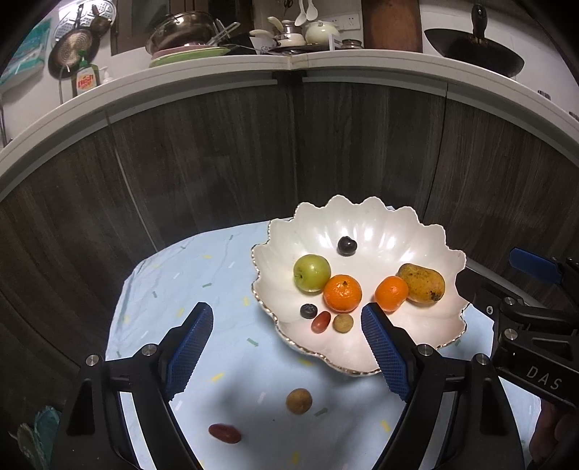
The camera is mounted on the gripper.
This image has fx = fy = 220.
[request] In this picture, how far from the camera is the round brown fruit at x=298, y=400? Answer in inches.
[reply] About 6.9 inches.
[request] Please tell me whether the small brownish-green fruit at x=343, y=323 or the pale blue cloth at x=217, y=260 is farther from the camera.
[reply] The pale blue cloth.
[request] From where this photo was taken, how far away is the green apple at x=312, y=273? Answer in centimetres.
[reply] About 26.8 centimetres.
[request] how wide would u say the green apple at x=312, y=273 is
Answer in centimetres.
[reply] About 4.7 centimetres.
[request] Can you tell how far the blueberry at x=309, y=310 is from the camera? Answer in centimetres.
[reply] About 25.7 centimetres.
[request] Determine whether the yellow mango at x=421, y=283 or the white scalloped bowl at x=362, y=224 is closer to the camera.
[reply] The yellow mango.
